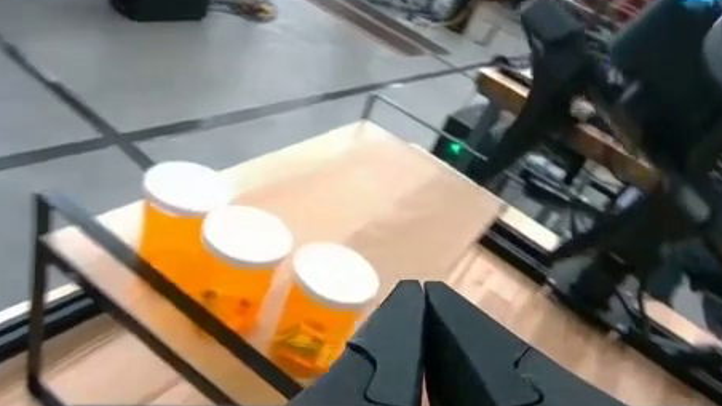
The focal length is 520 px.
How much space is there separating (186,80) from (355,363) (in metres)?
3.053

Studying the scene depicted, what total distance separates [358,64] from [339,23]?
94.0cm

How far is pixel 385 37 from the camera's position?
4.961 meters

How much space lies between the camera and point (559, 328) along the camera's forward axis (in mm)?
687

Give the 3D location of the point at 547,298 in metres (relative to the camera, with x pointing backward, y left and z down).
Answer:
(-0.739, -0.272, 0.139)

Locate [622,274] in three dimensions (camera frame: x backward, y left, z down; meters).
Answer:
(-0.698, -0.363, 0.099)

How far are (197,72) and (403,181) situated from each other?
2.749 meters

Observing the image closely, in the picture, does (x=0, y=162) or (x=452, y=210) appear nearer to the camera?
(x=452, y=210)

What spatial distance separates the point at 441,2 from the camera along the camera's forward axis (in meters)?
5.495

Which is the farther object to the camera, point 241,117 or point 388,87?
point 388,87

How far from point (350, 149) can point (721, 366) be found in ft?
1.875

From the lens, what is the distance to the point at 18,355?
39.7 centimetres

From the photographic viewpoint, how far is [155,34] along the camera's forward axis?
3.228 m

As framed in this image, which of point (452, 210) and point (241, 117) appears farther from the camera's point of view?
point (241, 117)

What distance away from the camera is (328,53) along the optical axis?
405.4cm

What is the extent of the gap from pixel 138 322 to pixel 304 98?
3.043 m

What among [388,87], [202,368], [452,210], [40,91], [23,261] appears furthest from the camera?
[388,87]

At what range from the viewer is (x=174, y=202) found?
0.279 m

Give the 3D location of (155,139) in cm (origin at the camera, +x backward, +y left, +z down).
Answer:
(-231.4, 89.9, -27.6)

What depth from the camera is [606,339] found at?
2.307 ft

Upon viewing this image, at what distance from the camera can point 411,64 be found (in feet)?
15.021

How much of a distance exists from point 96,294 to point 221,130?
7.849 feet

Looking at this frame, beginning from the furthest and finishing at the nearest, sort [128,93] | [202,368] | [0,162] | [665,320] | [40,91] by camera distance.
[128,93]
[40,91]
[0,162]
[665,320]
[202,368]
